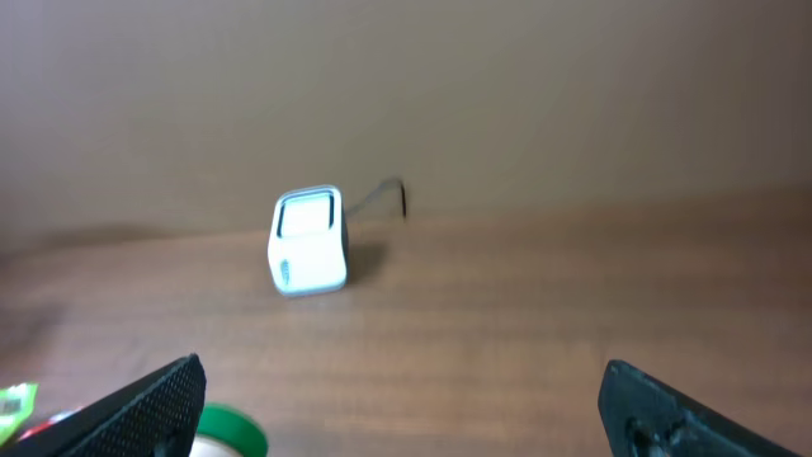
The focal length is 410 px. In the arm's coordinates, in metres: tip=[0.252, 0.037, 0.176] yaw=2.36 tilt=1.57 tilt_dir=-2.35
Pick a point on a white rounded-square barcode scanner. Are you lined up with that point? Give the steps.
White rounded-square barcode scanner: at (308, 246)
Where the gripper would land if lowered straight down: below the image
Gap right in the image ≈ -0.132 m
Gap up in the image ≈ 0.356 m
Image right, in the arm's axes = (cos(yaw), sin(yaw)) = (cos(2.36), sin(2.36)) = (-0.710, 0.704)
Image up, in the arm's axes = (-sin(yaw), cos(yaw)) = (-0.704, -0.710)
Move = gap right × image right + gap up × image up = -0.132 × (-0.710, 0.704) + 0.356 × (-0.704, -0.710) = (-0.157, -0.346) m
Goal = tip + move = (0.252, 0.037) + (-0.157, -0.346) = (0.095, -0.309) m
Length of the move = √((-0.157)² + (-0.346)²) = 0.380 m
Lined up (within 0.02 m)? 0.380 ≥ 0.02, so no
